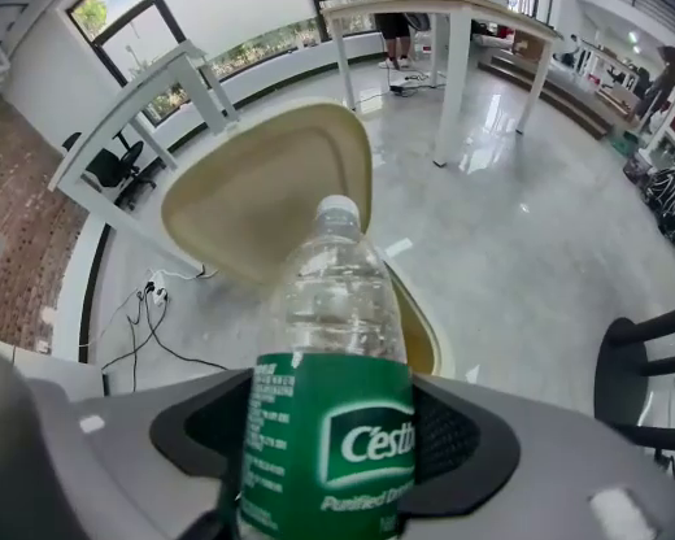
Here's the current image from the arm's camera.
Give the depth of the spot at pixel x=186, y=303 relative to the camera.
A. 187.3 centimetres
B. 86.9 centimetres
B
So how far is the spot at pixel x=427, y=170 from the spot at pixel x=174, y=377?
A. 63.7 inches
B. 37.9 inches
A
